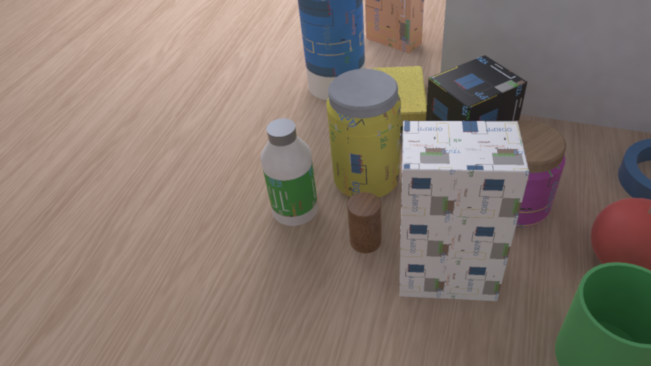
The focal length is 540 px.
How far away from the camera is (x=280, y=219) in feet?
2.020

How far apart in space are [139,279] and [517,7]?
53.2 cm

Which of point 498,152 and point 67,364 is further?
point 67,364

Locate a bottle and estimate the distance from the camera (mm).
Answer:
(289,174), 561 mm

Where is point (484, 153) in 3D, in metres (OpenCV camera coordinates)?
(0.125, -0.023, 0.421)

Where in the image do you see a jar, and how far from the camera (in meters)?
(365, 131), 0.558 meters

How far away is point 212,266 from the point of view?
1.915 ft

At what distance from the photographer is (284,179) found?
22.23 inches

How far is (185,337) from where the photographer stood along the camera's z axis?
523 millimetres

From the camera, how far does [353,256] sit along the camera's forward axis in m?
0.577

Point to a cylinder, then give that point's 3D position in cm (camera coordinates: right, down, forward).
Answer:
(365, 222), at (4.0, 4.0, 54.3)

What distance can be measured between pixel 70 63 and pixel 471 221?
2.560ft

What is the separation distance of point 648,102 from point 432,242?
1.253ft

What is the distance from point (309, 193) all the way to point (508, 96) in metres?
0.238

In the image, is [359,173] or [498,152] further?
[359,173]

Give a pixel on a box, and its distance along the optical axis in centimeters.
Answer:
(459, 207), 43.8 centimeters

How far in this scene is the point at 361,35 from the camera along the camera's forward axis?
2.429 feet

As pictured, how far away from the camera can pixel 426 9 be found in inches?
37.96

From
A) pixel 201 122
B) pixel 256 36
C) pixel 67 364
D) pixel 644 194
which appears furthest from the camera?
pixel 256 36

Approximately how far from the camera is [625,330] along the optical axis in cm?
48.4

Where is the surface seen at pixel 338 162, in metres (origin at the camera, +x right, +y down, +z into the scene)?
(0.015, -0.023, 0.607)
